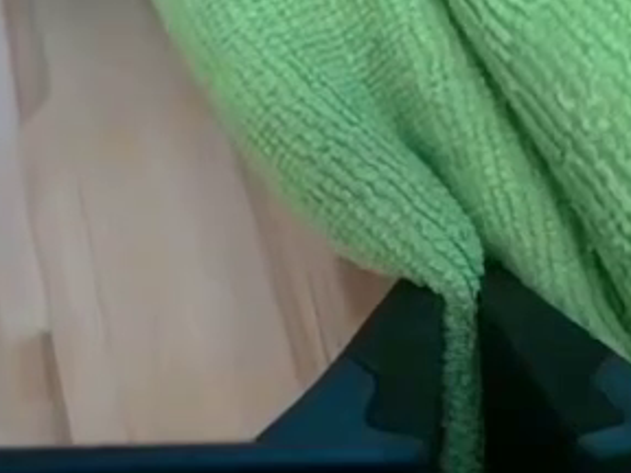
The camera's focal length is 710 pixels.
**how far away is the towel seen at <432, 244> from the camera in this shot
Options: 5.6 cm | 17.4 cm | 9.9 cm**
9.9 cm

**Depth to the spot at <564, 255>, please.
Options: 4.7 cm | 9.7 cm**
9.7 cm

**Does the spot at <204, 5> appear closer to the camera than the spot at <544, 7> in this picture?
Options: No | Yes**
No

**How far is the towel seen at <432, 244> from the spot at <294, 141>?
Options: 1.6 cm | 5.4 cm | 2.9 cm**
2.9 cm

